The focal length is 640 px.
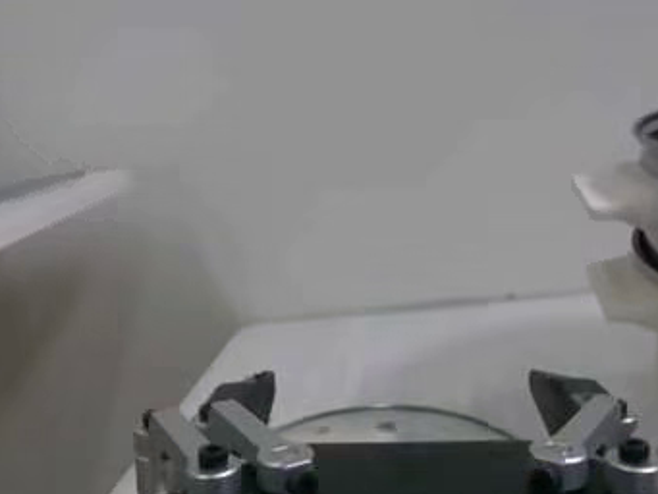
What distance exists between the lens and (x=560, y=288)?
692 millimetres

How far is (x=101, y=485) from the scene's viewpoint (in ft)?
2.941

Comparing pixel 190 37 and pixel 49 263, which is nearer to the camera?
pixel 190 37

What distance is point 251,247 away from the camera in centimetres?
74.9

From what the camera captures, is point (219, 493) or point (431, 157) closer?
point (219, 493)

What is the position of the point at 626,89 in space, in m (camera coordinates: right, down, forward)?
(0.301, -0.159, 0.617)

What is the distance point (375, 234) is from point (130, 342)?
1.136 feet

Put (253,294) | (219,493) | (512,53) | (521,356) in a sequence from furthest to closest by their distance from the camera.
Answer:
(253,294)
(512,53)
(521,356)
(219,493)

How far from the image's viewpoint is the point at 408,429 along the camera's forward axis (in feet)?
1.604

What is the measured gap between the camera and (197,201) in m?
0.744

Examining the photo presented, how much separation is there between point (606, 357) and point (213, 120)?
1.552 ft

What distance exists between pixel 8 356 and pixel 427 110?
62.7 cm

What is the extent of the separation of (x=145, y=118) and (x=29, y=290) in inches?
10.96

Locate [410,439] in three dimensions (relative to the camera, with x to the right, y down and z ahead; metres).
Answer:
(0.061, 0.144, 0.475)

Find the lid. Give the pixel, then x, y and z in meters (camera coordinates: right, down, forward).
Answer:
(384, 423), at (0.045, 0.140, 0.504)

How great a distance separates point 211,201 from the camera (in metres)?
0.741

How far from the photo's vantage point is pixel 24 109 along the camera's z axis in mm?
751

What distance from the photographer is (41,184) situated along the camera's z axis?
0.683 meters
